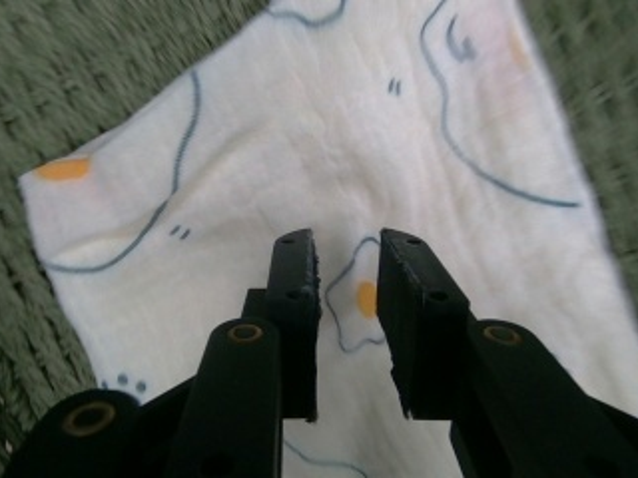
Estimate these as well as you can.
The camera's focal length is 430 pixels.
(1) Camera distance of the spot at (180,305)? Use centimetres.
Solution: 12.5 centimetres
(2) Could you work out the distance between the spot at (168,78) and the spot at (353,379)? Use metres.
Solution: 0.105 metres
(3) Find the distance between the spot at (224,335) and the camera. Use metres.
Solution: 0.070 metres
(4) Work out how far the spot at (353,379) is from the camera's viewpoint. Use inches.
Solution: 4.4 inches
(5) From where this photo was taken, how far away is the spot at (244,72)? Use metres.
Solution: 0.109 metres
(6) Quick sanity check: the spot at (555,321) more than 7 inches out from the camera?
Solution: No
